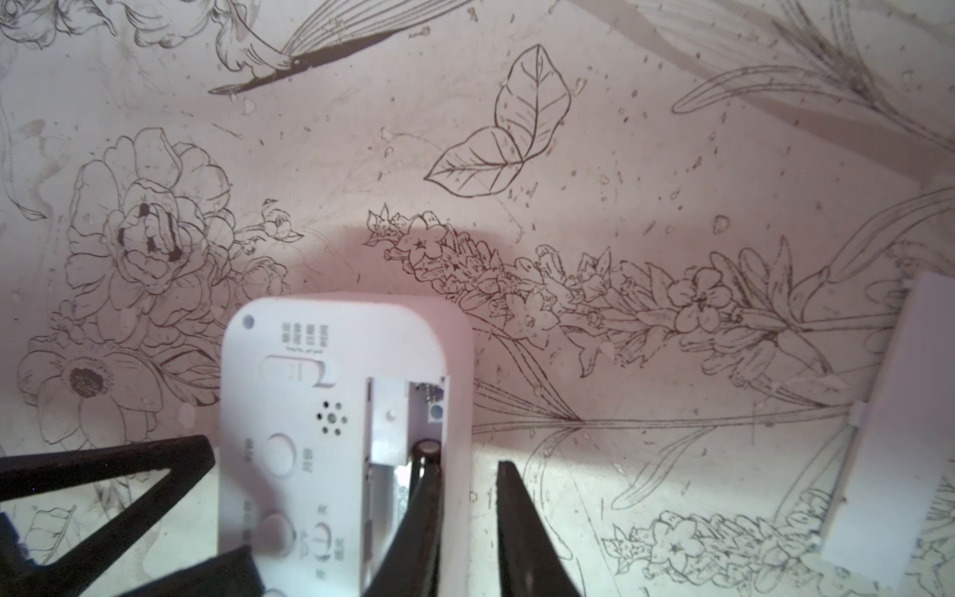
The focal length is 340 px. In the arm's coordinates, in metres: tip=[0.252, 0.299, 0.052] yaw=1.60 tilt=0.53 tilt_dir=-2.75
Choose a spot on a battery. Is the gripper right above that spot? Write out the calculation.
Battery: at (428, 447)
Where the gripper would land: (492, 429)
Error right in the picture ≈ -0.014 m
Error up in the picture ≈ 0.008 m (measured in the arm's xy plane; from this camera angle, the point appears below the landing spot)
Picture right, in the arm's axes = (cos(yaw), sin(yaw)) = (cos(1.60), sin(1.60)) = (-0.029, 1.000)
Picture up, in the arm's axes = (-sin(yaw), cos(yaw)) = (-1.000, -0.029)
Move = error right · picture right + error up · picture up = -0.014 · (-0.029, 1.000) + 0.008 · (-1.000, -0.029) = (-0.008, -0.014) m
Target = tip + move = (0.252, 0.299) + (-0.008, -0.014) = (0.244, 0.285) m
Length of the move = √((-0.008)² + (-0.014)²) = 0.016 m
Lined up (within 0.02 m)? 0.016 < 0.02, so yes
